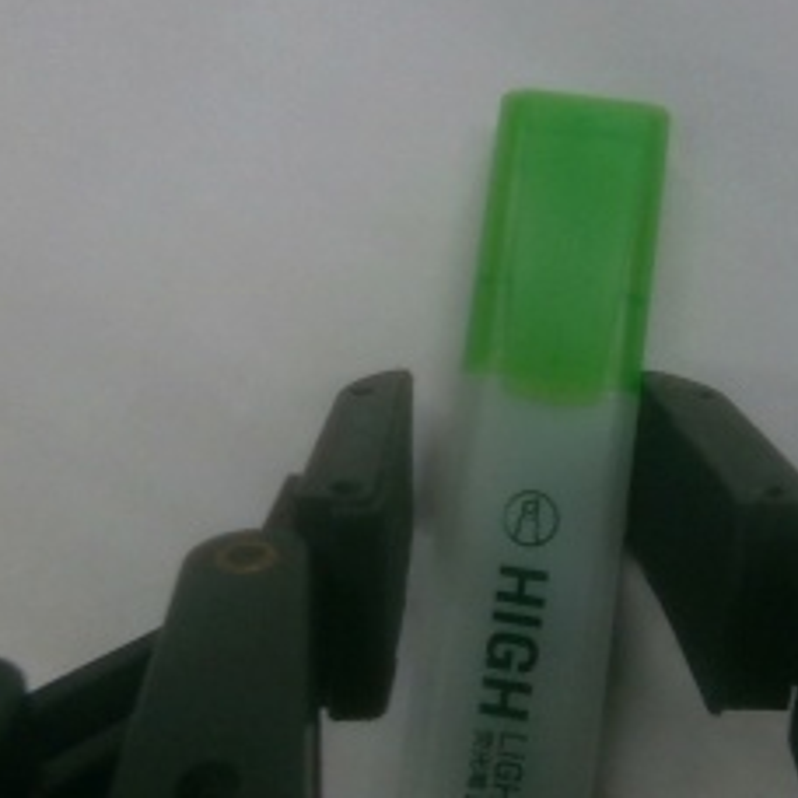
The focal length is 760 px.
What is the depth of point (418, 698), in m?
0.090
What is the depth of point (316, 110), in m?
0.117
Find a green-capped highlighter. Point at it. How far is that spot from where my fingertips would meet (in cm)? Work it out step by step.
Where the fingertips would meet: pixel (514, 422), depth ≈ 11.2 cm
Green-capped highlighter: pixel (530, 523), depth ≈ 8.3 cm
Ahead = object depth − fingertip depth = 8.3 − 11.2 = -2.9 cm
Right of the fingertips ≈ -0.1 cm
Down from the fingertips ≈ 0.9 cm
Distance = √(ahead² + right² + down²) = √((-2.9)² + (-0.1)² + 0.9²) = 3.0 cm
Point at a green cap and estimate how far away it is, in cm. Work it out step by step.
Location: (561, 306)
Edges: (483, 238), (650, 259)
Apparent size = √((650 − 483)² + (259 − 238)²) = 168 px
True size ≈ 2.3 cm
Depth = focal length × true size / apparent size = 760 × 2.3 / 168 = 10.4 cm
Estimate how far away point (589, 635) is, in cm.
8.2
